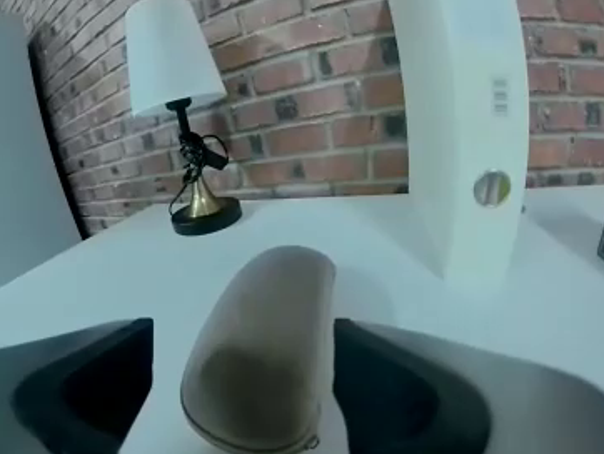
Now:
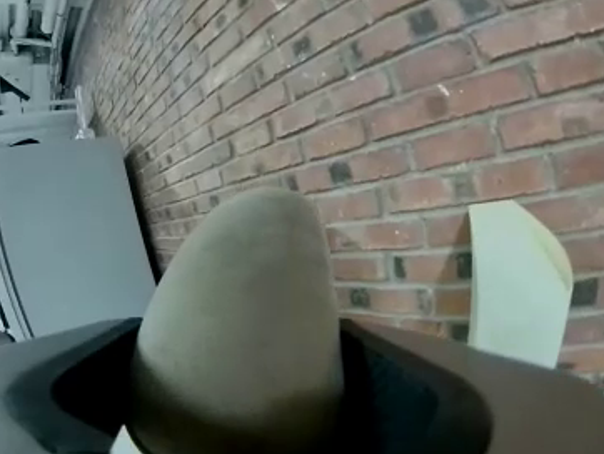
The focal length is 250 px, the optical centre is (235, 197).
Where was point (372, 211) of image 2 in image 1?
[295, 10]
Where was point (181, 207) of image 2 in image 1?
[87, 75]
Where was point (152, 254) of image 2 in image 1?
[56, 151]
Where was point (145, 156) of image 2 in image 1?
[51, 32]
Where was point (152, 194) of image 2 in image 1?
[56, 74]
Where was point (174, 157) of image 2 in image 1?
[84, 18]
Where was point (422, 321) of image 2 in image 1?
[354, 118]
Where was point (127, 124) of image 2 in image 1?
[33, 5]
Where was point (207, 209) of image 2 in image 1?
[119, 64]
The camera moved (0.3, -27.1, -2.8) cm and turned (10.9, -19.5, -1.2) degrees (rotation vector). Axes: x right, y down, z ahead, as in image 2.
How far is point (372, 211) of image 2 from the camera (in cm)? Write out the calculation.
In image 1: (295, 10)
Lens distortion: too large to triangulate
Depth by eye ~ 39.0 cm
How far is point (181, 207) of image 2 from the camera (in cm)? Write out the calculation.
In image 1: (87, 75)
Lens distortion: too large to triangulate
Depth by eye ~ 84.8 cm
